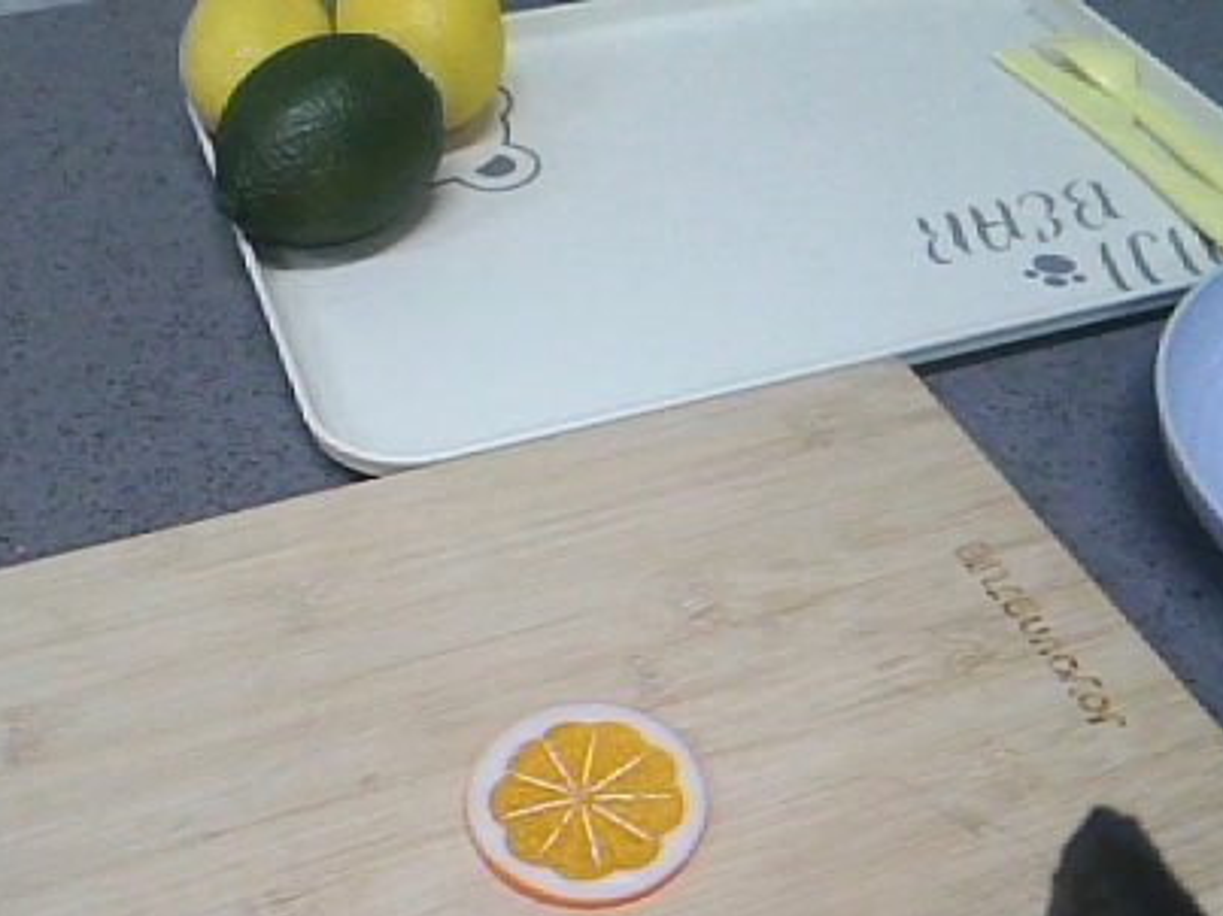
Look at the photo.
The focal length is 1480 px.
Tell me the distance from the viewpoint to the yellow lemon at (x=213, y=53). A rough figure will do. 0.54 m
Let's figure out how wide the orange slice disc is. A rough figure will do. 0.06 m
